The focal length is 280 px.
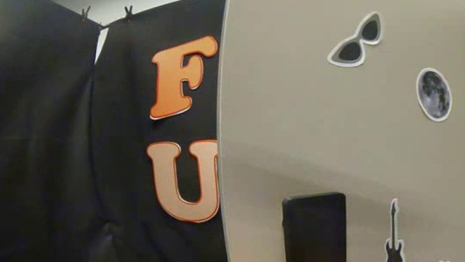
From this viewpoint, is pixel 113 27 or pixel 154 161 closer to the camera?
pixel 154 161

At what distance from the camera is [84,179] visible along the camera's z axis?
3.105 ft

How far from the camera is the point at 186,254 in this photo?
86.3 centimetres

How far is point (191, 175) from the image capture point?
0.866 meters

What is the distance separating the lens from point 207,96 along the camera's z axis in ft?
2.899

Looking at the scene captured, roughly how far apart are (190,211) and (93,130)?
540 millimetres

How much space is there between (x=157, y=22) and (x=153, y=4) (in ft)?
0.687

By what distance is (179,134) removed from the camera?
90.6 centimetres

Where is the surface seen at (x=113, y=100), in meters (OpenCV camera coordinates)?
(-0.477, -0.147, 1.042)

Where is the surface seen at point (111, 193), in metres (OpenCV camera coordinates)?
(-0.458, 0.235, 0.960)

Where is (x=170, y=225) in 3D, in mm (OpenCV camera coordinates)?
(-226, 343, 894)

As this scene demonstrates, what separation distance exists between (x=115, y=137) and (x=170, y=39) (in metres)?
0.446

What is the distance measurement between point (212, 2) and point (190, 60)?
11.32 inches

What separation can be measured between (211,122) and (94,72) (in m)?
0.652

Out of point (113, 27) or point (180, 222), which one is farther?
point (113, 27)

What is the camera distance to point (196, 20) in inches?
38.73

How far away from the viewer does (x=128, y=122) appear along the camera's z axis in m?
1.012

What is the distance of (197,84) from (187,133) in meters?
0.178

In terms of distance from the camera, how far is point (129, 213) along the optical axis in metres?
0.953

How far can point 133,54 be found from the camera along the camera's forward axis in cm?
106.6
